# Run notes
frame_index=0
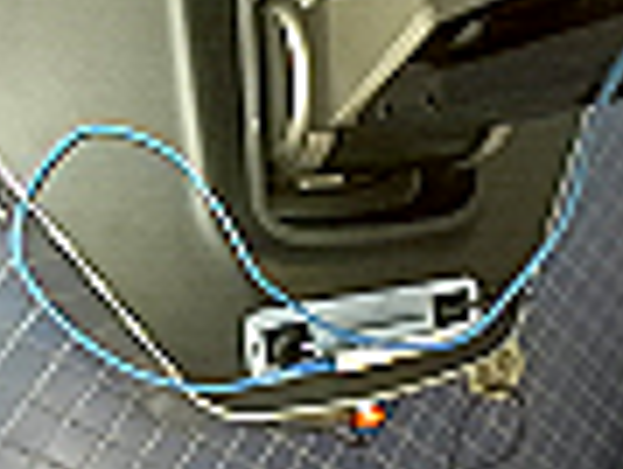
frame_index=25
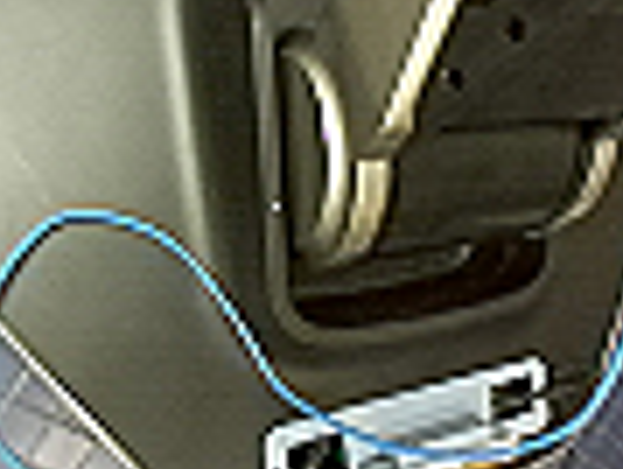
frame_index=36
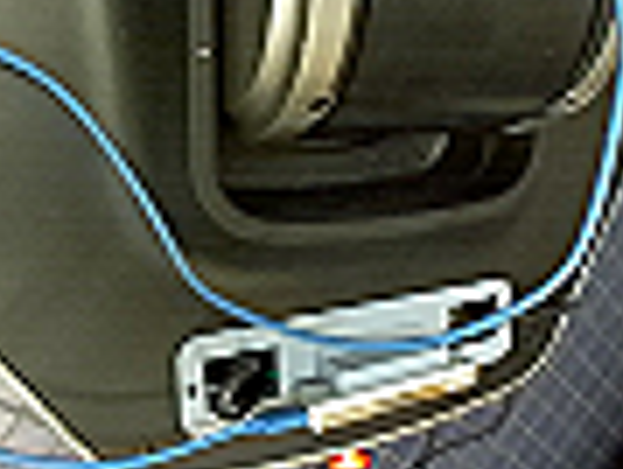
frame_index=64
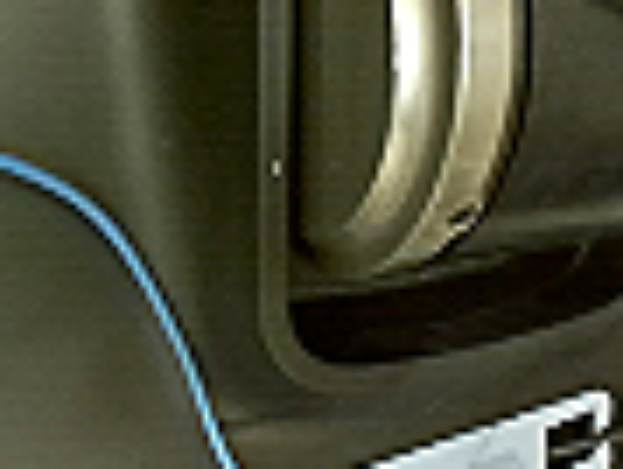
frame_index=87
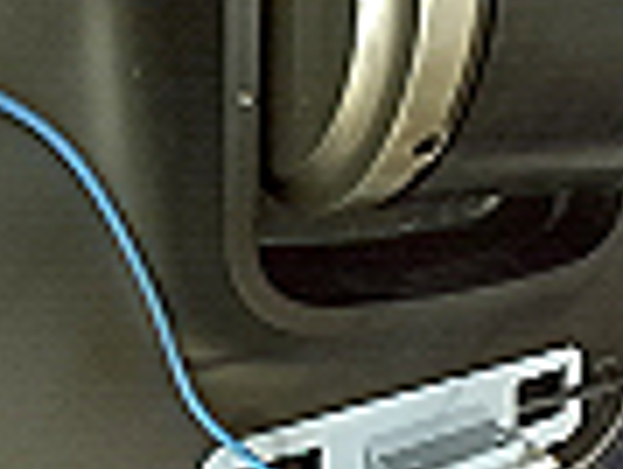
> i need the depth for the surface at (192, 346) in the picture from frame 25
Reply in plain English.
33 cm from the camera.
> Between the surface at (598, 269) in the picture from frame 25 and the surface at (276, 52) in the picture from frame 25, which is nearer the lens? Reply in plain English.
The surface at (276, 52) in the picture from frame 25 is the nearer one.
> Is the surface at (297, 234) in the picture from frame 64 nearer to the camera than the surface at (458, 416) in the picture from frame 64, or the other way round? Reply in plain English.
The surface at (297, 234) in the picture from frame 64 is closer.
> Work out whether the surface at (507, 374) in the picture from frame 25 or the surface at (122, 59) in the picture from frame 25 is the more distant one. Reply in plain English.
The surface at (507, 374) in the picture from frame 25 sits farther back.
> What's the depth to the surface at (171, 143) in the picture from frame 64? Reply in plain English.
The surface at (171, 143) in the picture from frame 64 sits about 20 cm away.
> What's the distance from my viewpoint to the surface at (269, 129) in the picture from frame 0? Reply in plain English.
About 41 cm from the camera.
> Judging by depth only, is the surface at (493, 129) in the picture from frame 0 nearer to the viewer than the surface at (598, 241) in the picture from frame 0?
yes
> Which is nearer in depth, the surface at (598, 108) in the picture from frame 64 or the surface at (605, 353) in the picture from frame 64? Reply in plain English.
That would be the surface at (598, 108) in the picture from frame 64.
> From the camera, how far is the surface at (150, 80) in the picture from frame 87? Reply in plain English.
About 20 cm.
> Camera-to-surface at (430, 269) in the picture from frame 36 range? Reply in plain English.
About 36 cm from the camera.
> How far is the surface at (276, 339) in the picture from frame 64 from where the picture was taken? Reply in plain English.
Roughly 20 cm from the viewpoint.
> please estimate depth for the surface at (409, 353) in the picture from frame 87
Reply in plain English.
That's 27 cm.
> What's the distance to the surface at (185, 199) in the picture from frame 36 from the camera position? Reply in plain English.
I'd estimate 28 cm.
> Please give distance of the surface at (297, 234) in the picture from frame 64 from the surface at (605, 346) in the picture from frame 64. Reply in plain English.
roughly 20 cm
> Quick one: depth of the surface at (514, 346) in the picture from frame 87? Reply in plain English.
The surface at (514, 346) in the picture from frame 87 sits about 31 cm away.
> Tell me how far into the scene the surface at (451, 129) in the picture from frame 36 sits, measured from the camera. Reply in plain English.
Its depth is about 29 cm.
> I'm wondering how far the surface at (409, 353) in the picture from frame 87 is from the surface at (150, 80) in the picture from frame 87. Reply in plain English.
Roughly 15 cm.
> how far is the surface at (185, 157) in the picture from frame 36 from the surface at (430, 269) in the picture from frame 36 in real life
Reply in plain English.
Best guess: 16 cm.
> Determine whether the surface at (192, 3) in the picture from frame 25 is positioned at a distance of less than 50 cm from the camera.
yes
